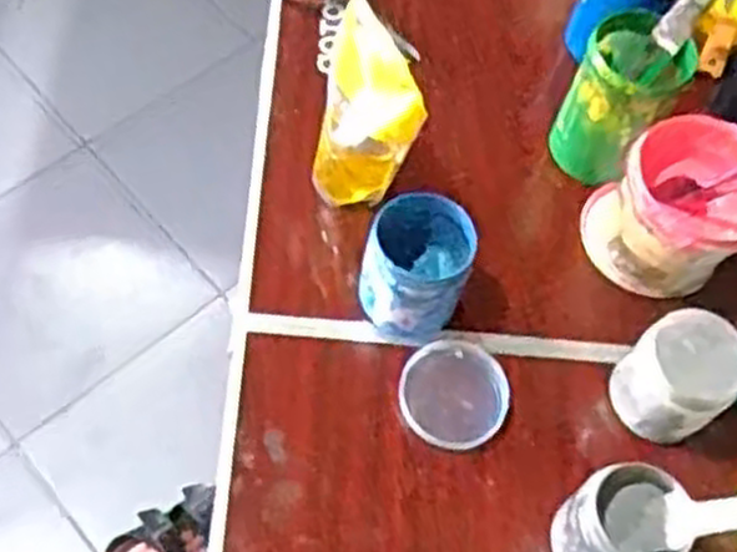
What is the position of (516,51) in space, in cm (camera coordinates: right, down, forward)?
(17.0, -25.8, 111.6)

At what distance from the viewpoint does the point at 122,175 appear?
74.63 inches

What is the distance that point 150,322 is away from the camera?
158.4 centimetres

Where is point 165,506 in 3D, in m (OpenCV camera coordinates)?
(-0.295, 0.333, 1.418)

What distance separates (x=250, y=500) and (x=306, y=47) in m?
0.501

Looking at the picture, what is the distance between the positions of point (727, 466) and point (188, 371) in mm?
893

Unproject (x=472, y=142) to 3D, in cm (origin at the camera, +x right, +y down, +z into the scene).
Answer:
(11.7, -15.2, 111.1)

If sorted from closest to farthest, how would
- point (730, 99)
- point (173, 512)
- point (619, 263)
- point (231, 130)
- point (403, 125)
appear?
point (403, 125), point (619, 263), point (730, 99), point (173, 512), point (231, 130)

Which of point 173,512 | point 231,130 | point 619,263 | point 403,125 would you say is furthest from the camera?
point 231,130

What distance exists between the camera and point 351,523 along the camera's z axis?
32.12 inches

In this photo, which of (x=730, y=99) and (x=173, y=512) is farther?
(x=173, y=512)

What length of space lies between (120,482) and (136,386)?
0.519ft

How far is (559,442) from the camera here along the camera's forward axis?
86.2 centimetres

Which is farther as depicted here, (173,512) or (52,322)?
(52,322)

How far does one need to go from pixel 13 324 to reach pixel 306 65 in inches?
31.67

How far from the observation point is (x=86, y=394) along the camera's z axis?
1515 millimetres

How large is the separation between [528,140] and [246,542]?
554 mm

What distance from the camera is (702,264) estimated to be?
86.1cm

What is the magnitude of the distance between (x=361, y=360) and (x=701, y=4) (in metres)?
0.440

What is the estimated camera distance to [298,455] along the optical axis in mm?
835

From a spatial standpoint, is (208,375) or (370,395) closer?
(370,395)

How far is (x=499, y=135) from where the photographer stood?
1.103 metres

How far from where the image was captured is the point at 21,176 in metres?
1.797
